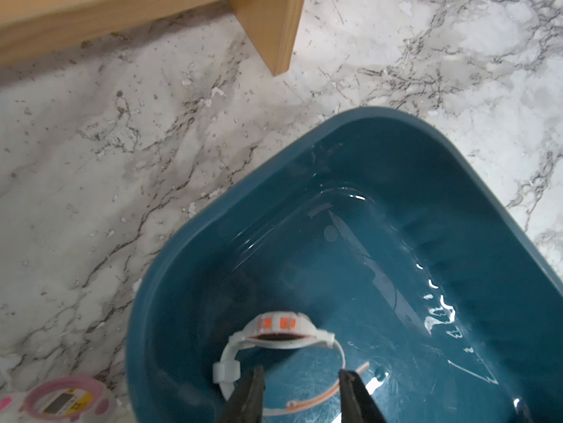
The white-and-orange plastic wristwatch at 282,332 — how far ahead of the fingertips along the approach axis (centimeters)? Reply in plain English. The along-axis distance from the fingertips to the white-and-orange plastic wristwatch at 282,332 works out to 3.3 cm.
